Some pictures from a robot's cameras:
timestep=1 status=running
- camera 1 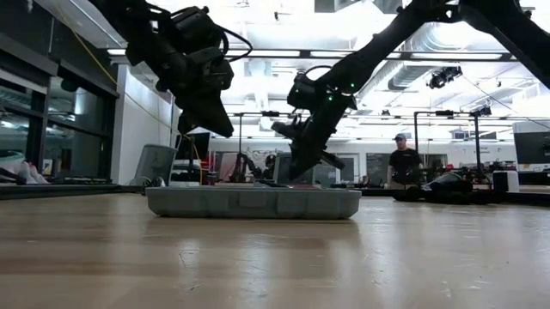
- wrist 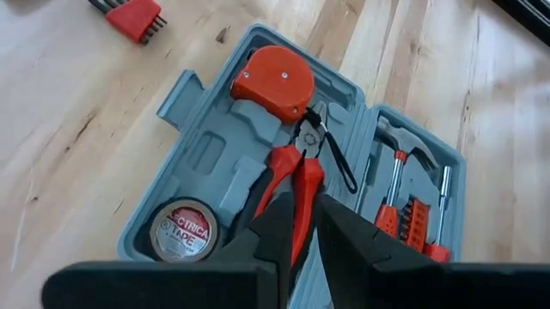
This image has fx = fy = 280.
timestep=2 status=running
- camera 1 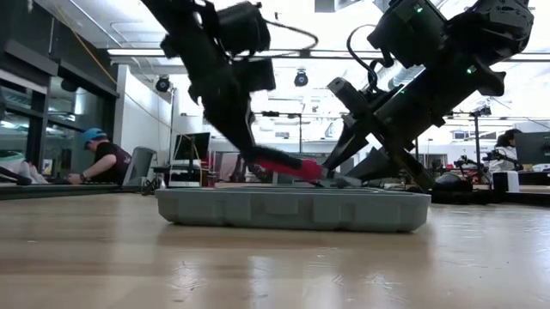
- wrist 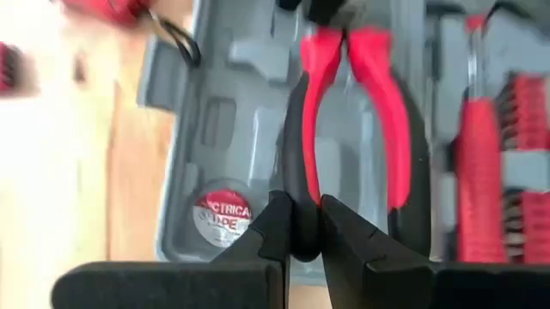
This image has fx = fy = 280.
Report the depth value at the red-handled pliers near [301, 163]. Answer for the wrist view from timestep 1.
Approx. 0.219 m
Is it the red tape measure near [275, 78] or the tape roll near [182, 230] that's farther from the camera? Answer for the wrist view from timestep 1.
The red tape measure
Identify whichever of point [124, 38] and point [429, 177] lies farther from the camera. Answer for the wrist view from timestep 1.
Point [429, 177]
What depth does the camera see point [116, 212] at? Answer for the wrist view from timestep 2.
Approx. 0.176 m
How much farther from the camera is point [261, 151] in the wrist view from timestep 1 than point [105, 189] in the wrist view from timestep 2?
0.040 m
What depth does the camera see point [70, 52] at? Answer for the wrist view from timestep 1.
Approx. 0.197 m
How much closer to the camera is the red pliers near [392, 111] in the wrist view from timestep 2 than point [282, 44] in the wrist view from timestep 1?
0.126 m
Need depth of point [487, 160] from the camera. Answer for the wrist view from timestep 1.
Approx. 0.337 m
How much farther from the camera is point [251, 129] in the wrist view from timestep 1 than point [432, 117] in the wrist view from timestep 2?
0.049 m
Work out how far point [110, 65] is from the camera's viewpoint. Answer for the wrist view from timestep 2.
Approx. 0.194 m
